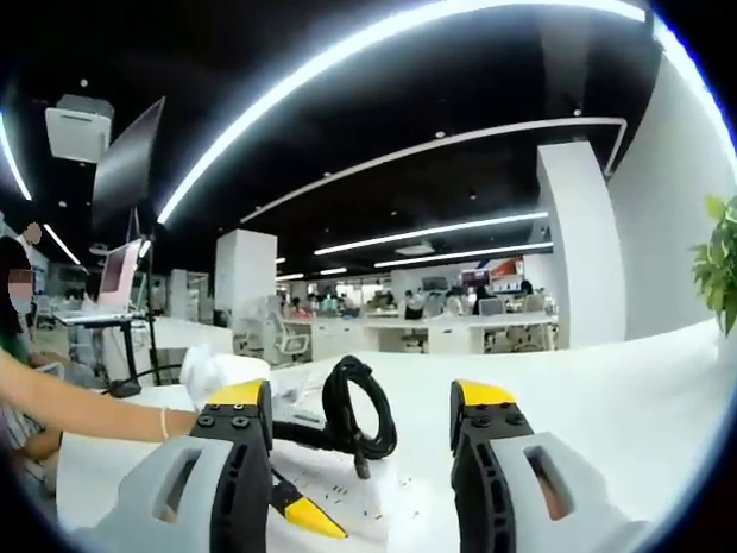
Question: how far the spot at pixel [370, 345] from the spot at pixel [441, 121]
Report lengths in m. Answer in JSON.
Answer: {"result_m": 2.7}

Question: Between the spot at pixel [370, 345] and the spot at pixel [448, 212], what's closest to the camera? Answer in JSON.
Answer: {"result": "spot at pixel [370, 345]"}

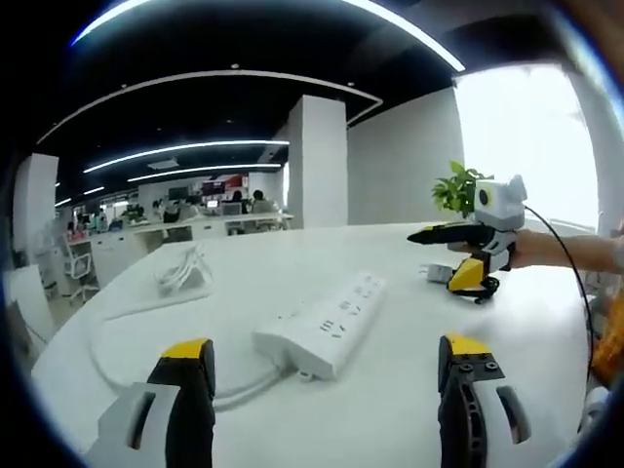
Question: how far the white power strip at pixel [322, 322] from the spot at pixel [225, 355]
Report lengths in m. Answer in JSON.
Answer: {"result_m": 0.1}

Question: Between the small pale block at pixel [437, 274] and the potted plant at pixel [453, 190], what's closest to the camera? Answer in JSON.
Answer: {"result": "small pale block"}

